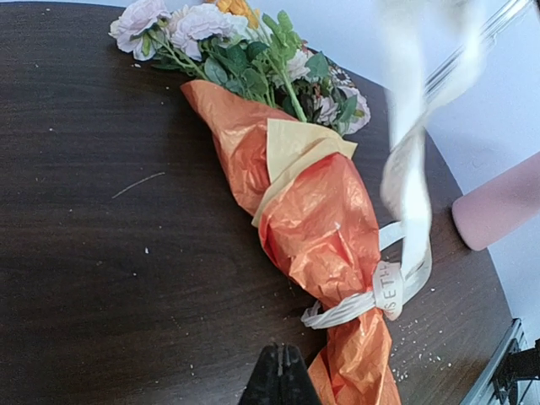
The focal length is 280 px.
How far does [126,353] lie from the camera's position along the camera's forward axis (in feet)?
0.524

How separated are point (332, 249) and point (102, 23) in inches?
17.03

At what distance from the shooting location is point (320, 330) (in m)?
0.246

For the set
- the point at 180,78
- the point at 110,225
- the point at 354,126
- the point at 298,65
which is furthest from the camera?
the point at 354,126

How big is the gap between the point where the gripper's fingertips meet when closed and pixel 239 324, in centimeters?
12.9

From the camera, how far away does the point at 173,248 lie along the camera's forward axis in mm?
216

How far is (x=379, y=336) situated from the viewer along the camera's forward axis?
0.202 metres

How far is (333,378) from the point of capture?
212 mm

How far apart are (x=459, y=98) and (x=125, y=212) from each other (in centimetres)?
87.7

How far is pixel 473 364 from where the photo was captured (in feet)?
1.117

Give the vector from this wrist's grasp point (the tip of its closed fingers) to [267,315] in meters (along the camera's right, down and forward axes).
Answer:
(-0.010, 0.036, 0.135)

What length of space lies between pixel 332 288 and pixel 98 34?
1.384 feet

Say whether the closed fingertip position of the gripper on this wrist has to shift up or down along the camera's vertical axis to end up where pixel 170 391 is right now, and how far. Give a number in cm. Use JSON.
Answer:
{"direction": "down", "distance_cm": 7.3}

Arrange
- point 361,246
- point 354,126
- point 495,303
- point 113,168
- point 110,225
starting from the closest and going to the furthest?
point 110,225 → point 113,168 → point 361,246 → point 354,126 → point 495,303

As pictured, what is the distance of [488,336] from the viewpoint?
404mm

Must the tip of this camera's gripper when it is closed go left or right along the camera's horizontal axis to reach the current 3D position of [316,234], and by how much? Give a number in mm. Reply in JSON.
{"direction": "right", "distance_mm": 30}

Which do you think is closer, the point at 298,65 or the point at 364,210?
the point at 364,210

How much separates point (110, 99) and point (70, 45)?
0.125 metres

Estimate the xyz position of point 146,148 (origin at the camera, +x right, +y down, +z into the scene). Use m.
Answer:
(-0.124, -0.059, 0.246)

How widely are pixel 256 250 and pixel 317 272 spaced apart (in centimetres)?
6.1

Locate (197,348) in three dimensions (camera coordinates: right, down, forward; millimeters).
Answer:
(-59, 102, 187)

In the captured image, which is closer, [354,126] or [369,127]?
[354,126]

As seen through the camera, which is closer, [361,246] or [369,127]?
[361,246]

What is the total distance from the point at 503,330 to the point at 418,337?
1.191 ft

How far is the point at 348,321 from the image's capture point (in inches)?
8.36

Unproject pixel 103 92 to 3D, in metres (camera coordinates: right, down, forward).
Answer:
(-0.187, -0.127, 0.249)

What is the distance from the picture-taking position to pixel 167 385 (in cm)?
16.2
